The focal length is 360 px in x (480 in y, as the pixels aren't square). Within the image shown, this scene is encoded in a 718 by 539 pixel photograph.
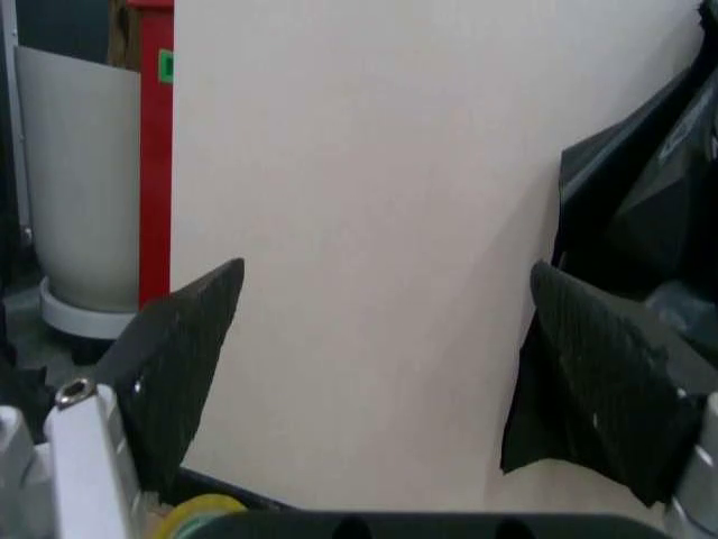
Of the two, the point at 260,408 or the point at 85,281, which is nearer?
the point at 260,408

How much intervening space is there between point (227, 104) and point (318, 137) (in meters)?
0.125

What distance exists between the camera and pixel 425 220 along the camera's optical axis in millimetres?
441

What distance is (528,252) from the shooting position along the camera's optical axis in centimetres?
42.5

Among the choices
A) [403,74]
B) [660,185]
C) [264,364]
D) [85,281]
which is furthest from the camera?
[85,281]

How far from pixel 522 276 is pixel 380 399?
214 millimetres

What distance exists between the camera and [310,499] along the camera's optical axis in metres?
0.536

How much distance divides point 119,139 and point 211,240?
38.0 centimetres

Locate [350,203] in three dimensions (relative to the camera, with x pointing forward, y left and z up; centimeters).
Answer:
(45.5, 0.8, 6.5)

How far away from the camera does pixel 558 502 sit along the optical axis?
0.467 metres

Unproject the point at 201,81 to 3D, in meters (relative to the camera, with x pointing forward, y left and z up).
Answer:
(0.466, 0.202, 0.186)

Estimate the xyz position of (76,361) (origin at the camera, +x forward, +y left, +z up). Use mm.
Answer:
(831, 651, -152)

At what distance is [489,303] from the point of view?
44.2 cm

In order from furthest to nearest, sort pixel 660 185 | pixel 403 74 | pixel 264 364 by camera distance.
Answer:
1. pixel 264 364
2. pixel 403 74
3. pixel 660 185

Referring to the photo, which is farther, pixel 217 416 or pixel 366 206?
pixel 217 416

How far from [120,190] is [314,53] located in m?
0.533

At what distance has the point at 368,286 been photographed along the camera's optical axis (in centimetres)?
46.8

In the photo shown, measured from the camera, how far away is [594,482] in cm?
45.3

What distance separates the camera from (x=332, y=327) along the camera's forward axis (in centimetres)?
48.6

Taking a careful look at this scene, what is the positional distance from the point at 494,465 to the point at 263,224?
0.387 metres

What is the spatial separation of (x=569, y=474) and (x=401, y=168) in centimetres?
35.9

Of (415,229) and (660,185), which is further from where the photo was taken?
(415,229)

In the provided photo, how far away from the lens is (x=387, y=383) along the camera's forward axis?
1.587 ft
